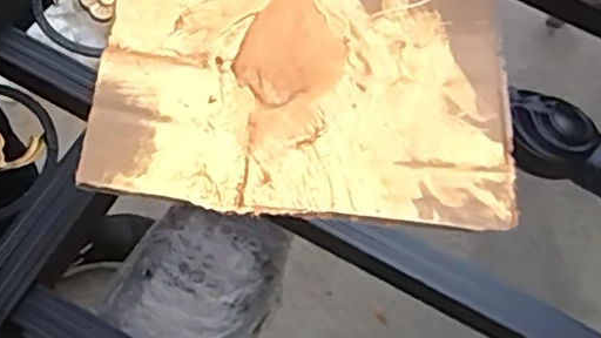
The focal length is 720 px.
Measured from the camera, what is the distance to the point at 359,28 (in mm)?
290

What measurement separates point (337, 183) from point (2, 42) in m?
0.310

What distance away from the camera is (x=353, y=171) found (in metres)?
0.261

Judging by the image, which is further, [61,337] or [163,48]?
[61,337]

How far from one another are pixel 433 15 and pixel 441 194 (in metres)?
0.078

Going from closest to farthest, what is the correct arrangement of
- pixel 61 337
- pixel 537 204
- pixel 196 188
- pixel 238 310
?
pixel 196 188 → pixel 61 337 → pixel 238 310 → pixel 537 204

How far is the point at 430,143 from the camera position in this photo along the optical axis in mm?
269

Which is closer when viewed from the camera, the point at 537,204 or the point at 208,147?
the point at 208,147

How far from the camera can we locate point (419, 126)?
0.893 feet

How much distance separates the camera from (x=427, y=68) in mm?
284

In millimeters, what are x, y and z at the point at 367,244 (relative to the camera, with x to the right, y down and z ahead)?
(40, 46, 436)

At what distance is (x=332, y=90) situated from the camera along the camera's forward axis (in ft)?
0.911

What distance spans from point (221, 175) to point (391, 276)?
21.3 centimetres

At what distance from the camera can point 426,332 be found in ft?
3.864

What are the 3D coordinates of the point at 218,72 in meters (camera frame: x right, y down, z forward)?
(-0.032, -0.037, 0.275)

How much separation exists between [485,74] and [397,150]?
4.9cm

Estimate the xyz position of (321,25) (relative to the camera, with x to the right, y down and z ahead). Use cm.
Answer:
(0.8, -5.8, 28.9)

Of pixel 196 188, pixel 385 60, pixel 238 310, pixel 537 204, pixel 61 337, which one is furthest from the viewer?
pixel 537 204

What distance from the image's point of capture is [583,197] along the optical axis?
4.183 ft

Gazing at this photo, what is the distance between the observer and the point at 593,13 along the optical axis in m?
0.560

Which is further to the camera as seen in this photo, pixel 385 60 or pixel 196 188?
pixel 385 60

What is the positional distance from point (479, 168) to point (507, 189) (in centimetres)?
1.2

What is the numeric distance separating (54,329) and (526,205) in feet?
3.420
